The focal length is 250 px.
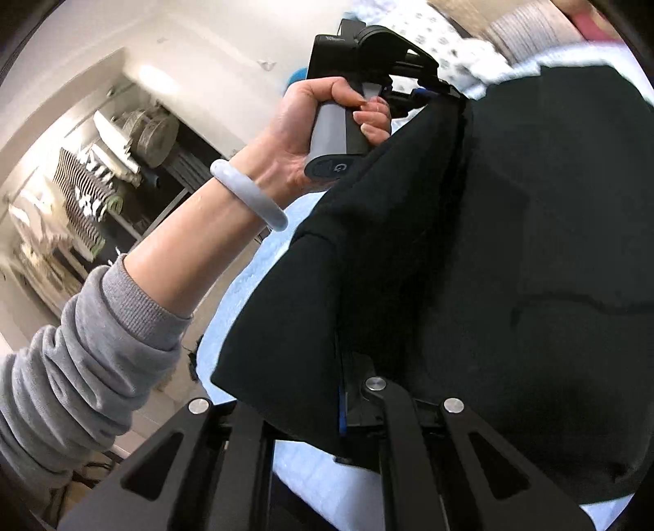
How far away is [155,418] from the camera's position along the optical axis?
1.453 metres

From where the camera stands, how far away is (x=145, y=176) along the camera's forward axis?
168.6cm

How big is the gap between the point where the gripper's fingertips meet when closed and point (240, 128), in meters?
1.507

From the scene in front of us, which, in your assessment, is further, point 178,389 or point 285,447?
point 178,389

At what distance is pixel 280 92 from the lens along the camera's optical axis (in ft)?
4.258

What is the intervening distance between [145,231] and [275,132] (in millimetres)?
2766

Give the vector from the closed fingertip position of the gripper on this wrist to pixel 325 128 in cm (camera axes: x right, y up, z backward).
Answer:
(-0.3, 13.4, -1.9)

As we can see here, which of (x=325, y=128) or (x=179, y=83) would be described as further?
(x=179, y=83)

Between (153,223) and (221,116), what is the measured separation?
165.1cm

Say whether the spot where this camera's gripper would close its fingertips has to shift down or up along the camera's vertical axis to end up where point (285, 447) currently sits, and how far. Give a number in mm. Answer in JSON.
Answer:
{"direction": "down", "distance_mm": 134}

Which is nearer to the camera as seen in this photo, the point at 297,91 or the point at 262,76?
the point at 297,91

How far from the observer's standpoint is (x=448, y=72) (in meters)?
0.475

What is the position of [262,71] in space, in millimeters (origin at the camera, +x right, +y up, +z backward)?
(-426, 1297, -1191)

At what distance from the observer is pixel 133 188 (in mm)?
2003

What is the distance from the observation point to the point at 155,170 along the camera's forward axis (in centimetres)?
210.7

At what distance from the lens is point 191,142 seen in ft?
7.300

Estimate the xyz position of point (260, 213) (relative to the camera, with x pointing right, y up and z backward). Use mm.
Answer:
(-45, 40, -157)

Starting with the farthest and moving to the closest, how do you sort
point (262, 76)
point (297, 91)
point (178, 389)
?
point (178, 389) > point (262, 76) > point (297, 91)

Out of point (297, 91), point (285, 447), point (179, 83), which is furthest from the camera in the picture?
point (179, 83)

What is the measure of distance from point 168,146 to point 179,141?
301 mm

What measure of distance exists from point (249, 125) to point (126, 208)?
1.828 meters

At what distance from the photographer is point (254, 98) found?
4.185ft

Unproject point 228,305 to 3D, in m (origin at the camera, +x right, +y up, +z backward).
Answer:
(-0.336, -0.105, -0.795)

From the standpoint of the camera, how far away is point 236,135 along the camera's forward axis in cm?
122.5

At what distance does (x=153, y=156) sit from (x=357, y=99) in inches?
103.89

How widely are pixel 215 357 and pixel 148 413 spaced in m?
1.723
